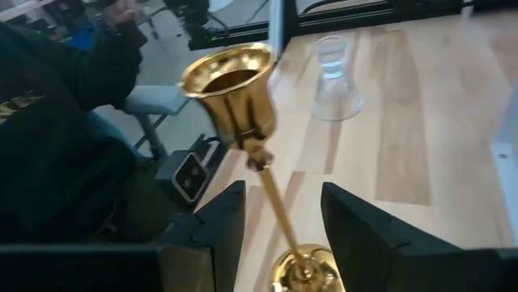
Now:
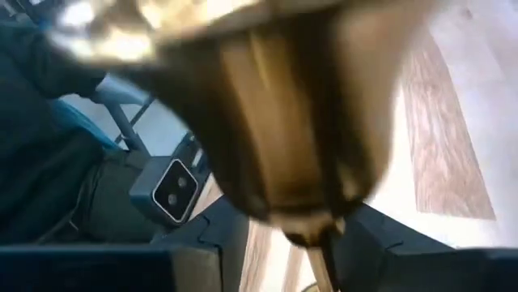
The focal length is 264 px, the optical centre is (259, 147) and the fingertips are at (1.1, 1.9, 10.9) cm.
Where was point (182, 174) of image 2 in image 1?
[195, 166]
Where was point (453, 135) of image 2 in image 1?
[413, 143]
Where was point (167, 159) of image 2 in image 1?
[185, 152]
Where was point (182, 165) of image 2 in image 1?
[195, 159]
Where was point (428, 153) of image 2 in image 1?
[391, 156]
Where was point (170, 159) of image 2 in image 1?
[187, 152]
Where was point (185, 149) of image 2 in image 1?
[199, 146]
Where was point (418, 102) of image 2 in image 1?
[391, 116]
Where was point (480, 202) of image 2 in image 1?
[424, 193]
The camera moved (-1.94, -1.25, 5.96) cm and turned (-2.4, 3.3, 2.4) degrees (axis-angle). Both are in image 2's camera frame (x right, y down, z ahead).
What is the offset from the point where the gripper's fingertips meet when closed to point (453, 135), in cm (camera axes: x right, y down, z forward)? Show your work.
Same point in image 1: (413, 143)
Lens distortion: small
Corrected for the turn = (413, 143) rotated by (2.4, -3.3, -2.4) degrees = (393, 126)
Disparity in x = 393 - 453 = -60 px
Pixels from centre = 393 - 259 = 134 px
Depth = (focal length × move right - pixels from centre × move ahead) / disparity = (264 × (-1.94) - 134 × 5.96) / (-60) = (-512.16 - 798.64) / (-60) = -1310.8 / (-60) = 21.8 cm
Right of the camera ≈ 16.3 cm
Down from the camera ≈ -1.0 cm
Offset = (right, down, depth) - fingertips = (16.3, -1.0, 21.8) - (1.1, 1.9, 10.9) = (15.2, -2.9, 10.9) cm
Between the fingers? no
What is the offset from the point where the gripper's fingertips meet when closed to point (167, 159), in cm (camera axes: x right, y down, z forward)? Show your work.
Same point in image 1: (185, 152)
Lens distortion: small
Corrected for the turn = (185, 152) rotated by (2.4, -3.3, -2.4) degrees = (168, 144)
Disparity in y = 144 - 159 = -15 px
Pixels from centre = 144 - 147 = -3 px
Depth = (focal length × move down - pixels from centre × move ahead) / disparity = (264 × (-1.25) - (-3) × 5.96) / (-15) = (-330 - (-17.88)) / (-15) = -312.12 / (-15) = 20.8 cm
Right of the camera = (x - centre x) × depth / focal length = (167 - 259) × 20.8 / 264 = -7.2 cm
Down from the camera = (y - centre y) × depth / focal length = (159 - 147) × 20.8 / 264 = 0.9 cm
Offset = (right, down, depth) - fingertips = (-7.2, 0.9, 20.8) - (1.1, 1.9, 10.9) = (-8.3, -1.0, 9.9) cm
Between the fingers? no
